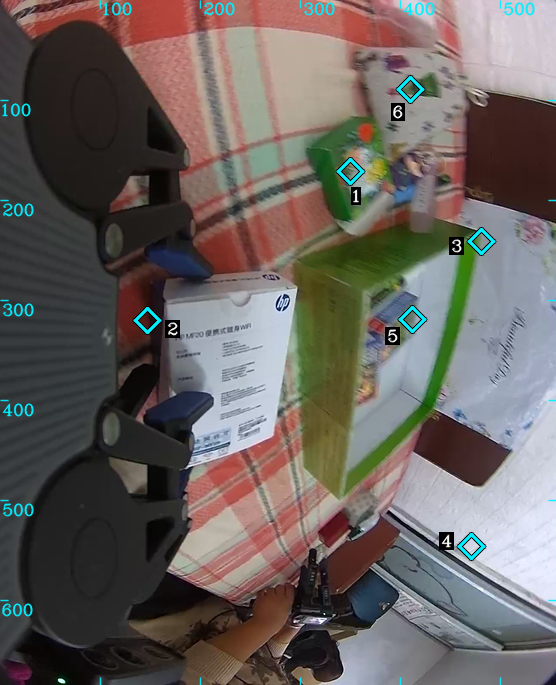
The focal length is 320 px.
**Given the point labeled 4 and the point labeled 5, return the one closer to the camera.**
The point labeled 5.

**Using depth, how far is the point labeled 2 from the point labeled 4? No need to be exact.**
Roughly 128 centimetres.

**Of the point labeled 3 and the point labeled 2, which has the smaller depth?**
The point labeled 2.

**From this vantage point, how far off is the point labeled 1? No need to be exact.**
Roughly 19 centimetres.

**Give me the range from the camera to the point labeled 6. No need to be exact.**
Roughly 17 centimetres.

